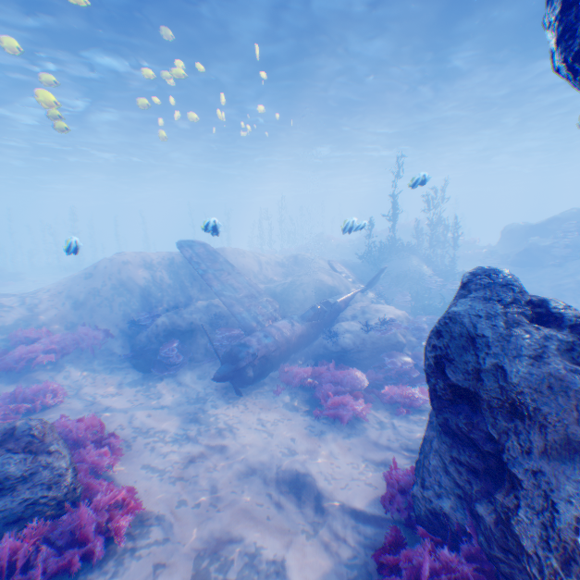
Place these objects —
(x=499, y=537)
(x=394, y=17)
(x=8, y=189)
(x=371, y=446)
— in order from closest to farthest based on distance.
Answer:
(x=499, y=537)
(x=371, y=446)
(x=394, y=17)
(x=8, y=189)

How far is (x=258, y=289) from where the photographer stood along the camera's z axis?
44.8 feet

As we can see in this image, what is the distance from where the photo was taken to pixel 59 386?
842cm

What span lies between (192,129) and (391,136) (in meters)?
18.8

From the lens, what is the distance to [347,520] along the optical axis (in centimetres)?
468

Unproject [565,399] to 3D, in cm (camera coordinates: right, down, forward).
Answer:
(290, 115, 310)

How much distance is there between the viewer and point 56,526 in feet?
14.0

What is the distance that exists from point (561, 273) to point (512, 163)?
38594 millimetres

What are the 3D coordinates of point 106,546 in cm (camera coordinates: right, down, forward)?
(-268, 375, 438)

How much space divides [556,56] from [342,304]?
10430mm

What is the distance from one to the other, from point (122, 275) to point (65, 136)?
20.3 m

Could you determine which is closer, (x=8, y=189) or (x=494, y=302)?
(x=494, y=302)

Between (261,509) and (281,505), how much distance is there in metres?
0.35

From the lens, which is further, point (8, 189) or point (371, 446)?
point (8, 189)

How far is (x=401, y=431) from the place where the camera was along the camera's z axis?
7.32 meters

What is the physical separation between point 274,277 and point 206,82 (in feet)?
39.0

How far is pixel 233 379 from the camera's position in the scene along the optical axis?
9718 millimetres

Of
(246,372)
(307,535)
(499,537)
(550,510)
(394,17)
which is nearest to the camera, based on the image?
(550,510)

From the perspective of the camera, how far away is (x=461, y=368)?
3681 millimetres

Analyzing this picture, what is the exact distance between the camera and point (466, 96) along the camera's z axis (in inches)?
803

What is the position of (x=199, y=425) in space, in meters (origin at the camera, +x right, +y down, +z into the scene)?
(-2.36, 3.52, 7.76)

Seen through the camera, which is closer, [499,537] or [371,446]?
[499,537]

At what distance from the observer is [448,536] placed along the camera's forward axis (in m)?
3.92
